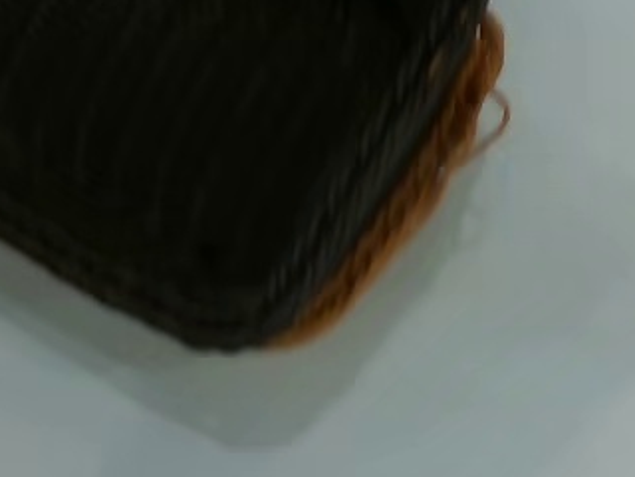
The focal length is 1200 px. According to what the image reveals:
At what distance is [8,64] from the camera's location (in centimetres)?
56.0

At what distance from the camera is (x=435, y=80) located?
431 millimetres

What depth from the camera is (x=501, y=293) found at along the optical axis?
57.3 cm

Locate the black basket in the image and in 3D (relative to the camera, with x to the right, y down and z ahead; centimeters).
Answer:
(110,44), at (-9.7, -9.0, 56.0)

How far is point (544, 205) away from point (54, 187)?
23.6 cm

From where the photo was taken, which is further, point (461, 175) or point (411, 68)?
point (461, 175)

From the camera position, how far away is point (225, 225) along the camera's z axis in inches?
20.68

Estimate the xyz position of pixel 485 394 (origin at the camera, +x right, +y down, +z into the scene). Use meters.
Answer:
(0.075, 0.070, 0.552)

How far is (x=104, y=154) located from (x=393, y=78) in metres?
0.166

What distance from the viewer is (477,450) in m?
0.541

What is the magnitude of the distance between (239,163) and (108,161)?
60 millimetres

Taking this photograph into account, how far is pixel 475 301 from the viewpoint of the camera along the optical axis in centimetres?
57.1

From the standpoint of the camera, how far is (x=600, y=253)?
580 millimetres

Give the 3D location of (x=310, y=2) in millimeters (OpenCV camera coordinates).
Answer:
(-3, -107, 553)

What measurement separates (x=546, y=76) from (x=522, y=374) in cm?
15.8

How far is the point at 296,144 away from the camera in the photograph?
1.755ft
